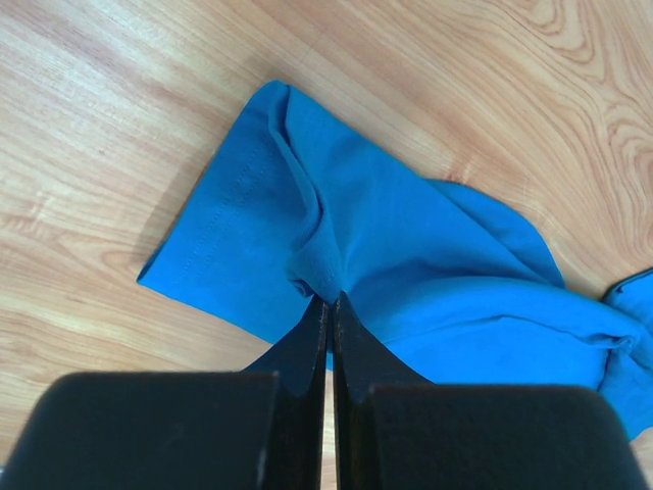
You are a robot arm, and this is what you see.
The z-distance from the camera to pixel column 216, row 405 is 3.2 centimetres.
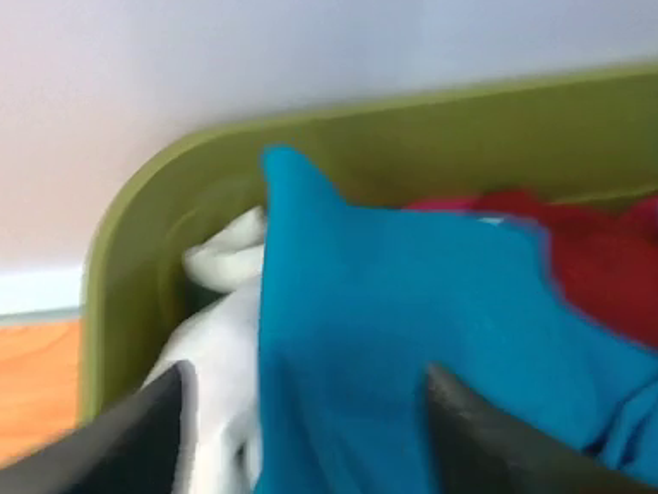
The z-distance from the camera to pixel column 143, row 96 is 29.5 centimetres.
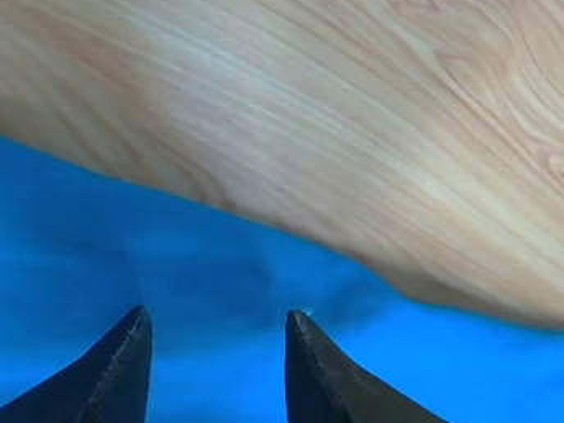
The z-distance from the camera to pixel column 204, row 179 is 15.1 centimetres.
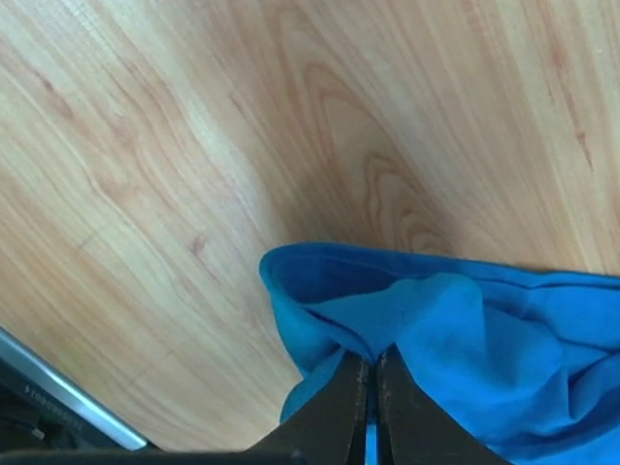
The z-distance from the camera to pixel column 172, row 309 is 25.1 centimetres.
